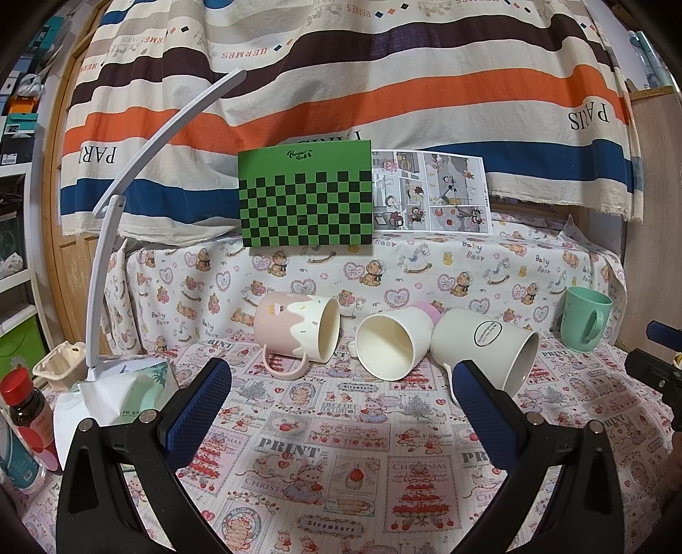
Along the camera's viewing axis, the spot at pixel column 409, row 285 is 35.7 cm out.
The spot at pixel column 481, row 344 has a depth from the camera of 23.0 cm.
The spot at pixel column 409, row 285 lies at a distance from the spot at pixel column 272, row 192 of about 22.1 cm.
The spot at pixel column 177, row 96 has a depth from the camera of 27.8 cm.
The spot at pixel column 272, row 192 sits 31.0 cm from the camera.
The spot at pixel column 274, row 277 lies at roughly 36.9 cm from the camera.
